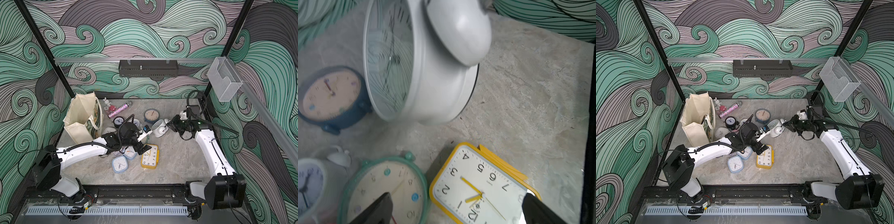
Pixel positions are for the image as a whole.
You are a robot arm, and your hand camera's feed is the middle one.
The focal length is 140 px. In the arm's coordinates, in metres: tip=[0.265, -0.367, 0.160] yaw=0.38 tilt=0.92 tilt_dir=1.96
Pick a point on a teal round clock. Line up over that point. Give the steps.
Teal round clock: at (400, 202)
Going straight down, the gripper lands at: (457, 193)
Error right in the image ~ -0.084 m
Error up in the image ~ -0.012 m
Image right, in the arm's axes = (cos(yaw), sin(yaw)) = (cos(0.38), sin(0.38)) = (0.929, 0.371)
Image up, in the arm's axes = (-sin(yaw), cos(yaw)) = (-0.371, 0.929)
Move = error right * image right + error up * image up = -0.084 * (0.929, 0.371) + (-0.012) * (-0.371, 0.929) = (-0.074, -0.042) m
New position = tip + move = (0.265, -0.367) + (-0.074, -0.042) = (0.191, -0.409) m
Distance to move = sqrt((-0.074)**2 + (-0.042)**2) = 0.085 m
Already lined up (within 0.02 m)? 0.085 >= 0.02, so no
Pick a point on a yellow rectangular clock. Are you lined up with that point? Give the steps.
Yellow rectangular clock: at (481, 191)
Going straight down, the gripper lands at: (457, 193)
Error right in the image ~ 0.035 m
Error up in the image ~ 0.002 m
Image right, in the arm's axes = (cos(yaw), sin(yaw)) = (cos(0.38), sin(0.38)) = (0.929, 0.371)
Image up, in the arm's axes = (-sin(yaw), cos(yaw)) = (-0.371, 0.929)
Move = error right * image right + error up * image up = 0.035 * (0.929, 0.371) + 0.002 * (-0.371, 0.929) = (0.032, 0.015) m
New position = tip + move = (0.265, -0.367) + (0.032, 0.015) = (0.297, -0.352) m
Distance to move = sqrt(0.032**2 + 0.015**2) = 0.035 m
Lined up (within 0.02 m)? 0.035 >= 0.02, so no
